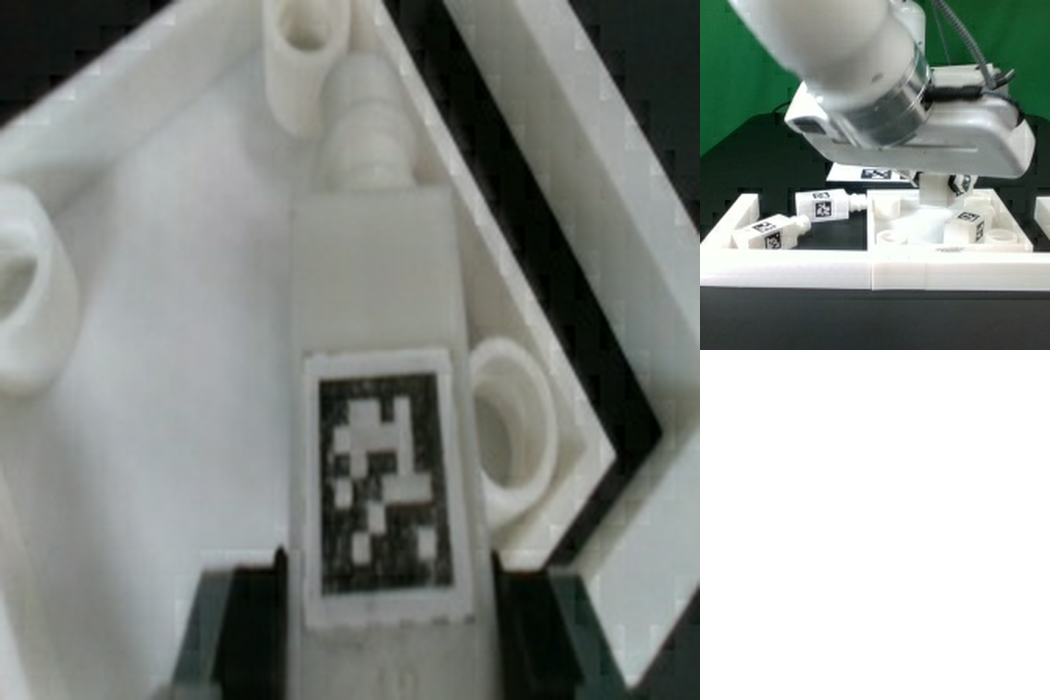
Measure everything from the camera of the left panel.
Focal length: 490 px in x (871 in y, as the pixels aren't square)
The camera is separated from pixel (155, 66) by 7.0 inches.
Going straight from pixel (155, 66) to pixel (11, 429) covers 3.3 inches.
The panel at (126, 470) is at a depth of 6.5 inches.
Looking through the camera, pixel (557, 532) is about 5.8 inches away.
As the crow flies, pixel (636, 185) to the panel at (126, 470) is 7.3 inches.
